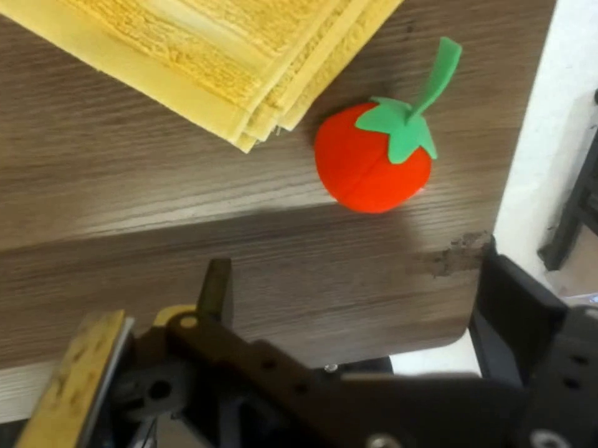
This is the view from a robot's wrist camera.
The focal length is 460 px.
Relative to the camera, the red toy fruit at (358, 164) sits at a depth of 210mm.
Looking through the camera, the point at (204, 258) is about 259mm away.
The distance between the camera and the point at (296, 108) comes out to 208mm.
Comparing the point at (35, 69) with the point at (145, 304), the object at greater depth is the point at (145, 304).
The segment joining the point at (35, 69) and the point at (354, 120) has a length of 138mm.
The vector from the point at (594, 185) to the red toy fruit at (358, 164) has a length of 1193mm.
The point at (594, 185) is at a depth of 1169mm.
